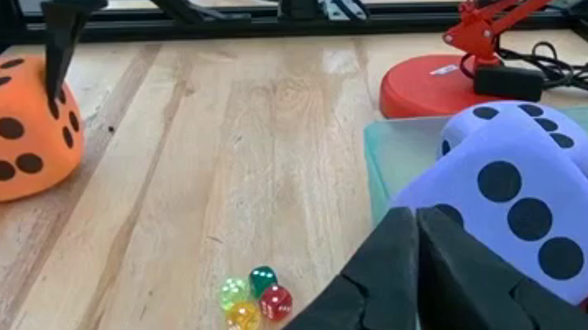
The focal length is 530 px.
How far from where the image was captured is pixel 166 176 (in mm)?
433

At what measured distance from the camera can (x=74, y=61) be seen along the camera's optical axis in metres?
0.640

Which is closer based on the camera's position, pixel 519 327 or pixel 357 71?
pixel 519 327

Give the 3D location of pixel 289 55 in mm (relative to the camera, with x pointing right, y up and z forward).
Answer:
(-3, 131, 633)

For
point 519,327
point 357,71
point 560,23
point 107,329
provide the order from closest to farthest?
point 519,327, point 107,329, point 357,71, point 560,23

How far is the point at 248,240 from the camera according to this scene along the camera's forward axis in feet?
1.194

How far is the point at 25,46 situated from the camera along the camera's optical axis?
68.0 cm

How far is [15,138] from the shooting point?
1.275ft

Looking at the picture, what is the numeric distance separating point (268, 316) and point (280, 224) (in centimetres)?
8.4

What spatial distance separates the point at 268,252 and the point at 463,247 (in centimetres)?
27.7

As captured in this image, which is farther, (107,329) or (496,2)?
(496,2)

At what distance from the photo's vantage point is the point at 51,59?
38.3cm

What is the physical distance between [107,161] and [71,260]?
0.376 ft

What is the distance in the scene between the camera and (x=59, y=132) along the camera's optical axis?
1.318 ft

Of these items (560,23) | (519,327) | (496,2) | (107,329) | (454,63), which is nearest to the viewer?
(519,327)

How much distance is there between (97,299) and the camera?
1.079ft

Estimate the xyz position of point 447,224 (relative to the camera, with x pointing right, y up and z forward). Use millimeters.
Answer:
(28, -11, 94)

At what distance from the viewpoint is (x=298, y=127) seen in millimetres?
489

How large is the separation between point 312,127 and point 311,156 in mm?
51

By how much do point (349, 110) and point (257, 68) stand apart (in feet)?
0.477

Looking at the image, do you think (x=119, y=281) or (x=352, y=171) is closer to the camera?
(x=119, y=281)

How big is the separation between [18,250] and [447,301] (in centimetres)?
35.5

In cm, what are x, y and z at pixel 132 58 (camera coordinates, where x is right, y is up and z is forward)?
(-18.5, 12.4, 63.9)
